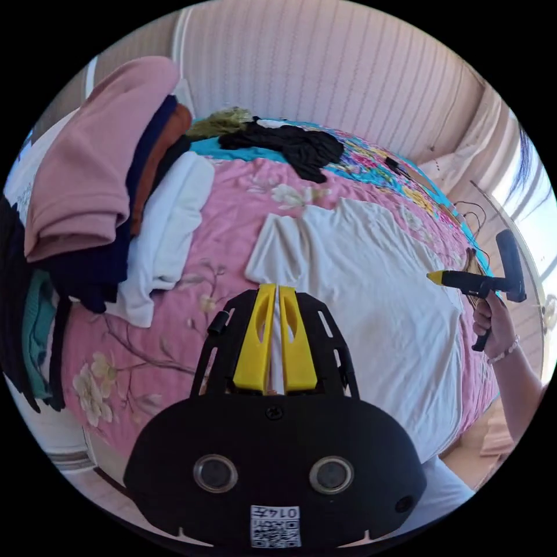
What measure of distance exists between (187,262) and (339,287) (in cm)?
25.5

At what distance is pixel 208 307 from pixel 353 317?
21.6cm

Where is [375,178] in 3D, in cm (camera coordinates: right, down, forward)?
(40.3, -44.7, 53.6)

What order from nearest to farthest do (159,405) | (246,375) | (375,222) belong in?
(246,375) → (159,405) → (375,222)

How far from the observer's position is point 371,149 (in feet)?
2.608

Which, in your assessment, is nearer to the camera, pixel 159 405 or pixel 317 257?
pixel 159 405

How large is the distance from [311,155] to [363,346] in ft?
2.035

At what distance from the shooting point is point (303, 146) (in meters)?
0.499

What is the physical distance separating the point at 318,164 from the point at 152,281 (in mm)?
568

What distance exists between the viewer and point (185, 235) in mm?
233

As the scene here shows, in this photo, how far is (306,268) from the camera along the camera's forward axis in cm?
27.0

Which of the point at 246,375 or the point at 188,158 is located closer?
the point at 246,375

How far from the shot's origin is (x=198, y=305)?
21.0 centimetres

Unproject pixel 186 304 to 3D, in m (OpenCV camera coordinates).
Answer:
(-0.132, 0.028, 0.208)

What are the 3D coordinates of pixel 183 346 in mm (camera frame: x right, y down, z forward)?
(-125, 80, 180)

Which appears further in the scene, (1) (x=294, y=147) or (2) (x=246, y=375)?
(1) (x=294, y=147)

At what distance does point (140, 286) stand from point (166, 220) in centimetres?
9.9

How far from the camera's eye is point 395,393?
18.5 cm

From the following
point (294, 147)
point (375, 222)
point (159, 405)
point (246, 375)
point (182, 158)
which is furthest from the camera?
point (294, 147)

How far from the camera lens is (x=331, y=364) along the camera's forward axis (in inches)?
2.62

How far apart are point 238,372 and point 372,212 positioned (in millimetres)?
433

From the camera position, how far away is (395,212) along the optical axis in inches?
15.35

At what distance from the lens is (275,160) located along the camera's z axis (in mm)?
447
